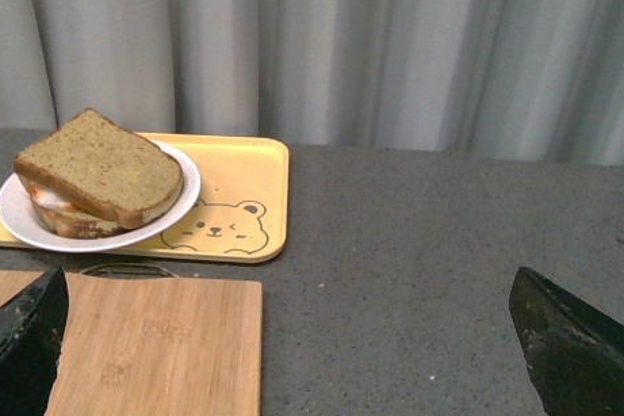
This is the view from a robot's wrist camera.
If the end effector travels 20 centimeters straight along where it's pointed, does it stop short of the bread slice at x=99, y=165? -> Yes
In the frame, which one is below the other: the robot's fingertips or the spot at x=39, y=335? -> The spot at x=39, y=335
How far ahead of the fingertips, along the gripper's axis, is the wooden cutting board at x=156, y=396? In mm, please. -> 160 millimeters
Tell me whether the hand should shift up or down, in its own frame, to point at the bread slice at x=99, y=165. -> Down
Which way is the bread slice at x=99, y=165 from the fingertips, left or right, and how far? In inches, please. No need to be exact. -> Left: 5 inches
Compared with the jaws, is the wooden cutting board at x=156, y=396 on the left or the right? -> Left
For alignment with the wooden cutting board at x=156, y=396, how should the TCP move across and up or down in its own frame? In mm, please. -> Left: 61 millimeters / down: 252 millimeters
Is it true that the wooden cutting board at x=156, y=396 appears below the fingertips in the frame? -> Yes
